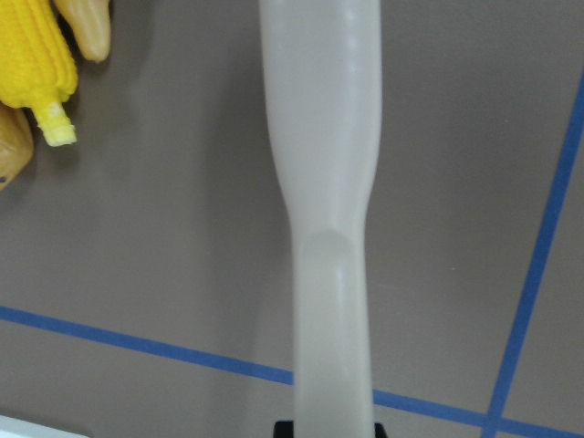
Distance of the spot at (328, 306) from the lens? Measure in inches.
4.9 in

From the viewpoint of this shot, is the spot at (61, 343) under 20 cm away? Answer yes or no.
no

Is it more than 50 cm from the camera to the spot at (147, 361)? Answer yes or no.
no

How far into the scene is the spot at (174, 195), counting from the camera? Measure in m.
0.288 m

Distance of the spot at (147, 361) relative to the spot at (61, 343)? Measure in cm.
6.4 cm

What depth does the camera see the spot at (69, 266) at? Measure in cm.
29.7 cm

